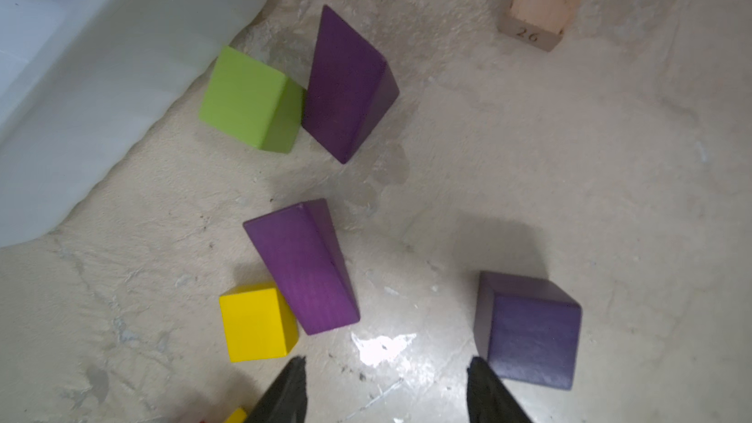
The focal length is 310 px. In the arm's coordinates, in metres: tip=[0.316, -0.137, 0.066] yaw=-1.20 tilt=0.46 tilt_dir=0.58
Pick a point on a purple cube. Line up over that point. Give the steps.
Purple cube: pixel (527, 329)
Spot straight below the gripper: (399, 306)
Gap right in the image ≈ 0.049 m
Gap up in the image ≈ 0.005 m, after correcting for the viewing angle (in raw pixels, the point is below the landing spot)
Image right, in the arm's axes = (cos(yaw), sin(yaw)) = (cos(-1.20), sin(-1.20)) = (0.362, -0.932)
Image up, in the arm's axes = (-sin(yaw), cos(yaw)) = (0.932, 0.362)
Move = gap right * image right + gap up * image up = 0.049 * (0.362, -0.932) + 0.005 * (0.932, 0.362) = (0.022, -0.044) m
Target = tip + move = (0.316, -0.137) + (0.022, -0.044) = (0.338, -0.181) m
Length of the move = sqrt(0.022^2 + (-0.044)^2) = 0.049 m
Lined up before the move (within 0.02 m)? 0.049 >= 0.02, so no
